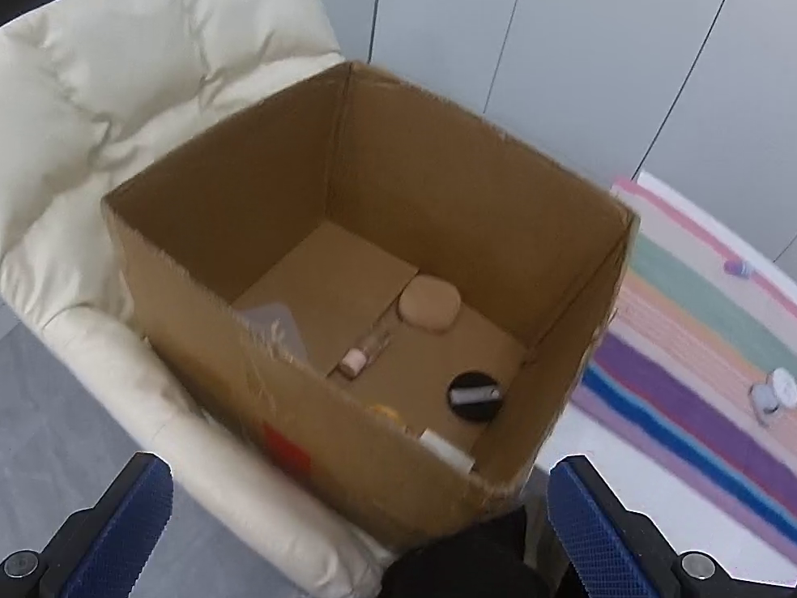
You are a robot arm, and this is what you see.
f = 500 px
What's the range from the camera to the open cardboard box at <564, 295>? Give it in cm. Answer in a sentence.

The depth of the open cardboard box at <564, 295> is 45.1 cm.

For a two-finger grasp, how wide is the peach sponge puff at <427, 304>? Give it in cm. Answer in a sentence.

The peach sponge puff at <427, 304> is roughly 6.5 cm across.

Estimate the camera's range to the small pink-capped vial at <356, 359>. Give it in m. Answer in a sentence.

From the lens, the small pink-capped vial at <356, 359> is about 0.472 m away.

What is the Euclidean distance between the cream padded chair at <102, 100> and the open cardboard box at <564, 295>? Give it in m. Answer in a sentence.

Going straight from the cream padded chair at <102, 100> to the open cardboard box at <564, 295> covers 0.492 m.

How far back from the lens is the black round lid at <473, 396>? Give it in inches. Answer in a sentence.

The black round lid at <473, 396> sits 18.5 in from the camera.

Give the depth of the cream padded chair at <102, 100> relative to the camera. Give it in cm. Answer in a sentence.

From the viewpoint of this photo, the cream padded chair at <102, 100> is 40.8 cm away.

